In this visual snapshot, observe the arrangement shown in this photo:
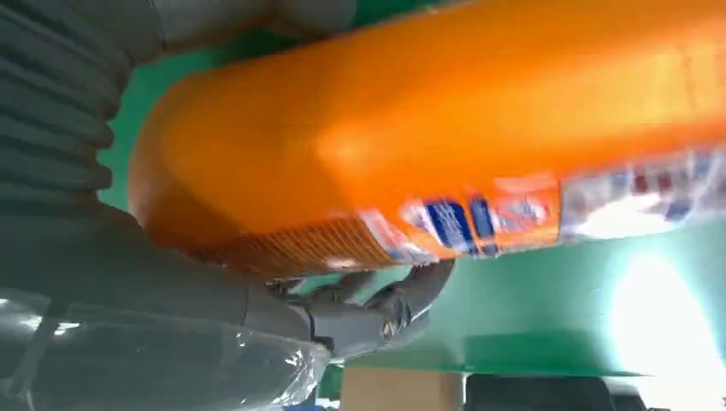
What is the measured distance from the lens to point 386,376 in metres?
0.726

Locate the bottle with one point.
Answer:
(445, 128)

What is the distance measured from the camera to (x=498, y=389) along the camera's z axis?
69.5 cm

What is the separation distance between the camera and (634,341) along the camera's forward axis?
34.0 cm

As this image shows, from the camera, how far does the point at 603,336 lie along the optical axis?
0.334 m
